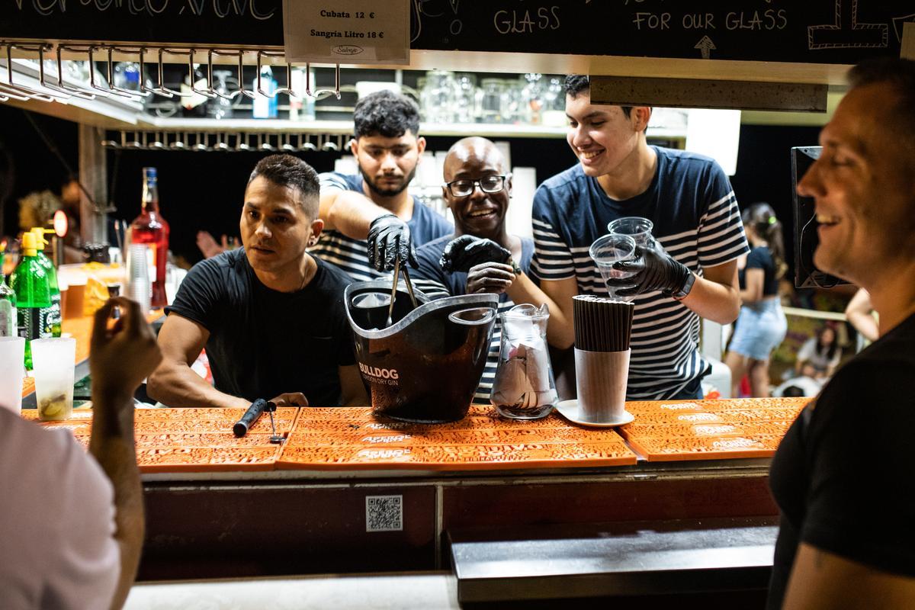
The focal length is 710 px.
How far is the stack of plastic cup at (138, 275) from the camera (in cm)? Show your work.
Endpoints: (140, 244), (144, 314)
Actual size ≈ 30.7 cm
Size in pixels = √((144 - 140)² + (314 - 244)²) = 70 px
Distance = focal length × actual size / size in pixels = 710 × 30.7 / 70 = 311.4 cm
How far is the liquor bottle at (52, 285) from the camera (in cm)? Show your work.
Endpoints: (39, 227), (59, 336)
Actual size ≈ 37.2 cm
Size in pixels = √((59 - 39)² + (336 - 227)²) = 111 px
Distance = focal length × actual size / size in pixels = 710 × 37.2 / 111 = 237.9 cm
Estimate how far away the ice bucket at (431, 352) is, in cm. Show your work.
Endpoints: (344, 309), (497, 309)
Actual size ≈ 29.7 cm
Size in pixels = 497 - 344 = 153 px
Distance = focal length × actual size / size in pixels = 710 × 29.7 / 153 = 137.8 cm
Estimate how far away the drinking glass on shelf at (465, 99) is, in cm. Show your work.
Endpoints: (467, 75), (466, 123)
Actual size ≈ 27.2 cm
Size in pixels = √((467 - 466)² + (123 - 75)²) = 48 px
Distance = focal length × actual size / size in pixels = 710 × 27.2 / 48 = 402.3 cm
